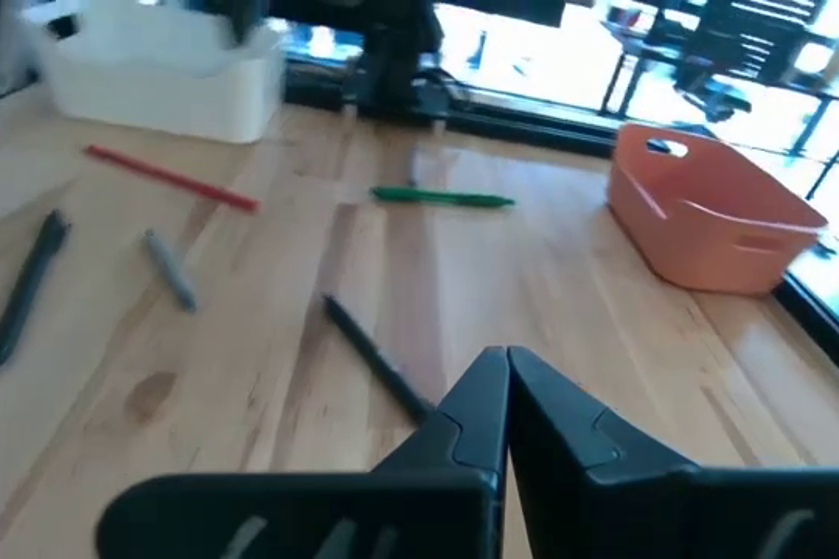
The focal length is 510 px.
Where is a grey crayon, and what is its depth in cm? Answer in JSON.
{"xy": [162, 253], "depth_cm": 32.9}
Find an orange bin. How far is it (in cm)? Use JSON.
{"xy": [718, 224], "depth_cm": 39.3}
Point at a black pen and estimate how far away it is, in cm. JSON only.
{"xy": [55, 227], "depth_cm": 32.3}
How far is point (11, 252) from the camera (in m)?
0.31
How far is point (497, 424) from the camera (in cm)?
7.0
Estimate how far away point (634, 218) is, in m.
0.48
